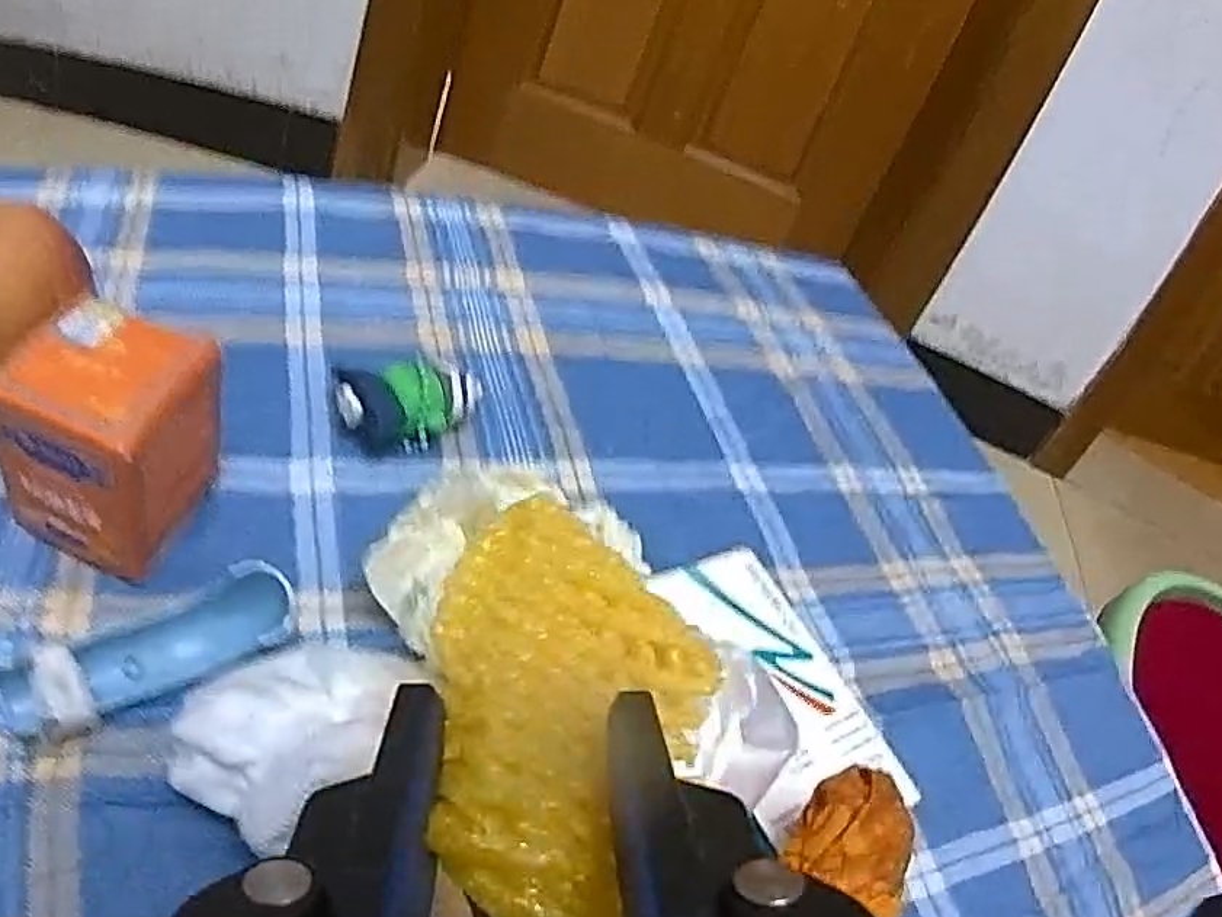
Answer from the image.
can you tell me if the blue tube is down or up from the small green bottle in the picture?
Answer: down
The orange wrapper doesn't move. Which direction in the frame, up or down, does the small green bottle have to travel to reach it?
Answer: down
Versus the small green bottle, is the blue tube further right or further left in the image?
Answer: left
